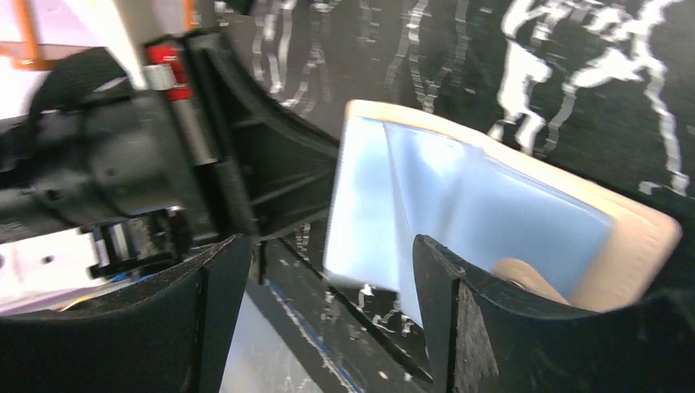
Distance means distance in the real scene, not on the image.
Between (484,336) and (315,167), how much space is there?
0.132 meters

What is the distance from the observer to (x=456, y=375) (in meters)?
0.094

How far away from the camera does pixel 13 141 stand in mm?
142

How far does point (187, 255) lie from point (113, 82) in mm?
300

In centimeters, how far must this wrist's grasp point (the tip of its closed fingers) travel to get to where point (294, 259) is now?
20.3

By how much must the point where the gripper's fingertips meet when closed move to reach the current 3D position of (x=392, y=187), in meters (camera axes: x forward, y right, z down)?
(0.046, 0.032, -0.024)

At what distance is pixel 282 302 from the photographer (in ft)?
1.263

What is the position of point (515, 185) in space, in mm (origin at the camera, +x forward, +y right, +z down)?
(146, 69, -6)

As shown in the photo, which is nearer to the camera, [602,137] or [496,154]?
[602,137]

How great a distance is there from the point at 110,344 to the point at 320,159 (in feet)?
0.453

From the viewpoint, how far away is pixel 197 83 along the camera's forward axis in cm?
14.2

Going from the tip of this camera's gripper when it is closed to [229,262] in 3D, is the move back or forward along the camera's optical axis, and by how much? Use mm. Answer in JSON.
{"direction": "back", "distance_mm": 27}

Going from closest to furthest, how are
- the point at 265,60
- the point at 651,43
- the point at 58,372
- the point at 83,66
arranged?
1. the point at 58,372
2. the point at 651,43
3. the point at 83,66
4. the point at 265,60

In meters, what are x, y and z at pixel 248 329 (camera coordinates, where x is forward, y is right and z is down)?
(0.488, -0.137, 0.178)

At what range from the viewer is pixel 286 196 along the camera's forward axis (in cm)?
19.0

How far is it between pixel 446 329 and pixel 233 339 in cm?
52.8

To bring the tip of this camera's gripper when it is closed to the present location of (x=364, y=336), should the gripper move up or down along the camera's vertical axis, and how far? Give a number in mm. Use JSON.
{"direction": "down", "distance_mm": 89}

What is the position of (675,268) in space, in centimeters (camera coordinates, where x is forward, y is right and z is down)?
(12.0, 11.1, 2.3)

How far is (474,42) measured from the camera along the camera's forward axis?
0.160 metres

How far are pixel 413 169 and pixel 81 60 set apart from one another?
0.157m

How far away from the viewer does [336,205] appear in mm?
195

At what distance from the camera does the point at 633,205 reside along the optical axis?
119 mm

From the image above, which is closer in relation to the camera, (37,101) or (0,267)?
(37,101)

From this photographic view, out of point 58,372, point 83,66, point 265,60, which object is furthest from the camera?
point 265,60

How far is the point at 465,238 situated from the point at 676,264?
0.242 ft

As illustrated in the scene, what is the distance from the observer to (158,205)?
17.1 centimetres

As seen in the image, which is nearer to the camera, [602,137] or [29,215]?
[602,137]
